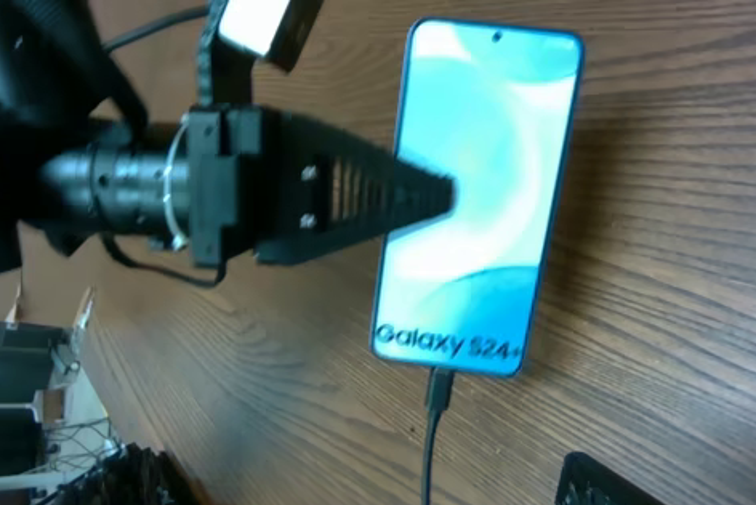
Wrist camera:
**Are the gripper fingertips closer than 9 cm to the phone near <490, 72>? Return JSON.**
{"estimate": false}

